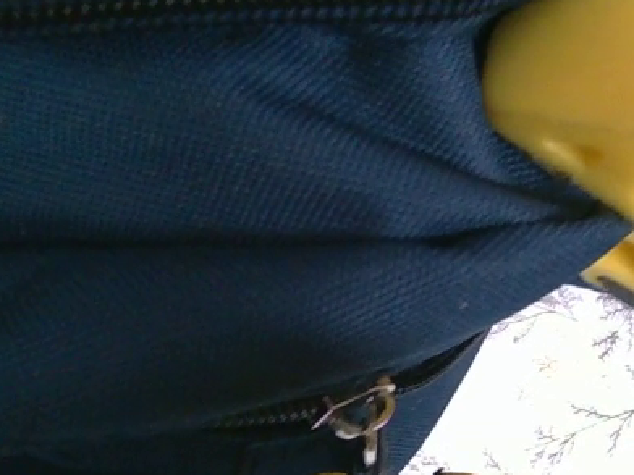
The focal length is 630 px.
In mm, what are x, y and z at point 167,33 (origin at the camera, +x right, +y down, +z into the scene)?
(-15, -21, 68)

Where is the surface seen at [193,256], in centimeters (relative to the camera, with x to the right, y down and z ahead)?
(-1.5, 0.2, 8.0)

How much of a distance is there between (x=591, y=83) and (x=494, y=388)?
202 millimetres

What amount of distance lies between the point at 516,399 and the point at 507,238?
199 millimetres

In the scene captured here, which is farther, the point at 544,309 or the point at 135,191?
the point at 544,309

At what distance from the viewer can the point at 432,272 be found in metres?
0.073

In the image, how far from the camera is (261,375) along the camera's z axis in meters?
0.080

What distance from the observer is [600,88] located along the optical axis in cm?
6.5

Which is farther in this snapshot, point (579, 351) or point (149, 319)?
point (579, 351)

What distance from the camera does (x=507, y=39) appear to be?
7.5 cm

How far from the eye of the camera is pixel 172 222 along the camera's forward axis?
0.256 ft

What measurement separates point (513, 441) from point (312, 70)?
22.0 centimetres

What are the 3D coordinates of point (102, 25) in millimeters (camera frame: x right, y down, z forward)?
(-22, -22, 70)

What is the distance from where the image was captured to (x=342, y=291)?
0.074m

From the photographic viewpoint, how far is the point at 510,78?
0.073 metres

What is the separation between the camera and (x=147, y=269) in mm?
81

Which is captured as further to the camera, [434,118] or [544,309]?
[544,309]

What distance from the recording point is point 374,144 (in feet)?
0.233

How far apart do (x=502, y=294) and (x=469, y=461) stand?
18.5cm

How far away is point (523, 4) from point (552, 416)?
22.2 centimetres
